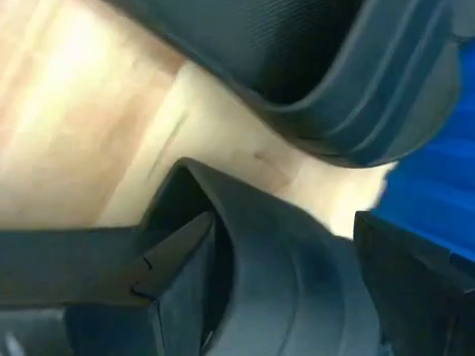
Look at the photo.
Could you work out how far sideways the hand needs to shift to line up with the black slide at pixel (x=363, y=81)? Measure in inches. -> right by 1.0 inches
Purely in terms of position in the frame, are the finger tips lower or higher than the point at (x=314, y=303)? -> higher
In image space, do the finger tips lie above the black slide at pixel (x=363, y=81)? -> no
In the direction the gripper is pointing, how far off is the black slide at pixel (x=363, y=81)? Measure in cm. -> 3.0 centimetres
